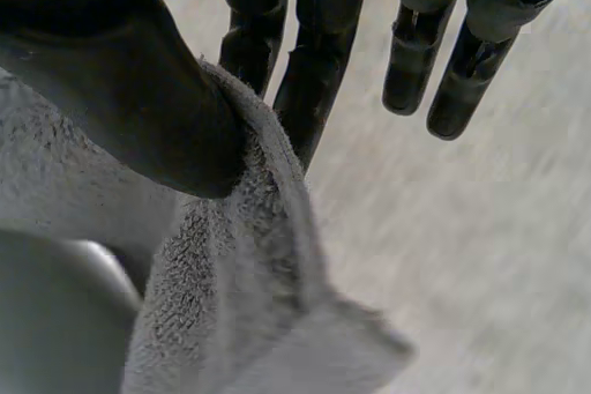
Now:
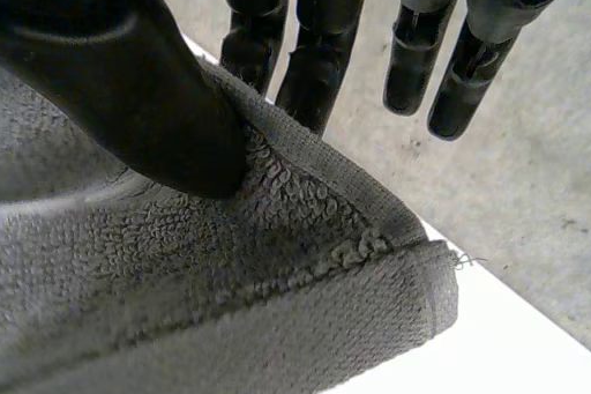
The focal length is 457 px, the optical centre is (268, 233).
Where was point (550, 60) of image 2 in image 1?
[436, 235]
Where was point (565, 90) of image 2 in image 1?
[452, 260]
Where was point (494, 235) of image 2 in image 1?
[412, 393]
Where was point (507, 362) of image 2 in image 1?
out of view
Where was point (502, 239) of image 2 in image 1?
out of view
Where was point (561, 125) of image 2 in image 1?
[454, 289]
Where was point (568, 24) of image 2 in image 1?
[445, 207]
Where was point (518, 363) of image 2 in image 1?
out of view
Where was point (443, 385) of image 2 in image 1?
out of view
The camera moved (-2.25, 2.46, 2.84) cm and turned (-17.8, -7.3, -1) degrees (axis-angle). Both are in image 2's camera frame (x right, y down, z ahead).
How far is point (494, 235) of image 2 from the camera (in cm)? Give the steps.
In image 1: (412, 393)
Lens distortion: small
Corrected for the turn = (412, 393) rotated by (17.8, 7.3, 1) degrees = (467, 252)
Shift in x = 467 − 494 = -27 px
Pixels from centre = 467 − 268 = 199 px
Depth = (focal length × move right − pixels from centre × move ahead) / shift = (457 × (-2.25) − 199 × 2.84) / (-27) = (-1028.25 − 565.16) / (-27) = -1593.41 / (-27) = 59.0 cm
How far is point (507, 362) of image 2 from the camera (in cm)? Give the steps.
In image 1: out of view, so can't triangulate
Depth by eye ≈ 47.4 cm
